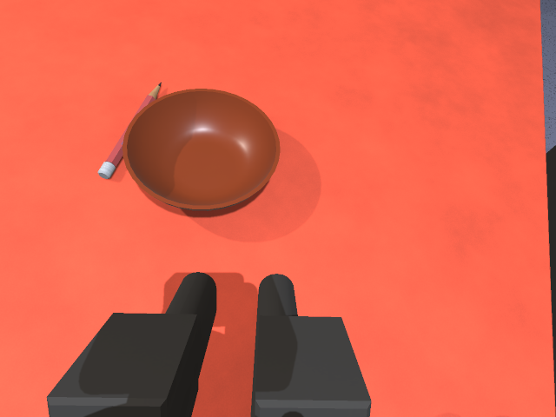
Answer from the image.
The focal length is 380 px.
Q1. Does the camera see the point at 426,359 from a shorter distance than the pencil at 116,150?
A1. yes

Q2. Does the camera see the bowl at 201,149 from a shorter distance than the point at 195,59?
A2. yes

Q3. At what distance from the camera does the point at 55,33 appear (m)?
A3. 0.367 metres, roughly.

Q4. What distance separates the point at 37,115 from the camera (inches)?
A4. 12.4 inches from the camera.

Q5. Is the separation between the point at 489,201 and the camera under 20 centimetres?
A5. no

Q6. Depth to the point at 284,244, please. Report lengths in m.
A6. Maybe 0.283 metres.

